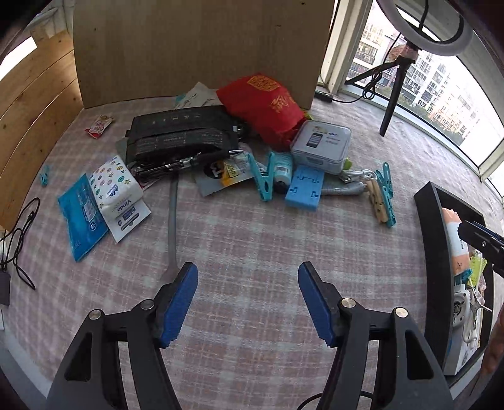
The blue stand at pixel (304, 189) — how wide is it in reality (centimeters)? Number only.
3.6
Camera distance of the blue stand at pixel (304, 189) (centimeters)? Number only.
21.0
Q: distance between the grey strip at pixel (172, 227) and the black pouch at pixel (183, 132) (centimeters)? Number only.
11.2
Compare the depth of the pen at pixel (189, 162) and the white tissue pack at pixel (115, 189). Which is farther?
pen
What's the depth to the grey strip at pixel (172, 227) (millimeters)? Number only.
196
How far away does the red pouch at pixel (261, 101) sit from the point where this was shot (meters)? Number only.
0.209
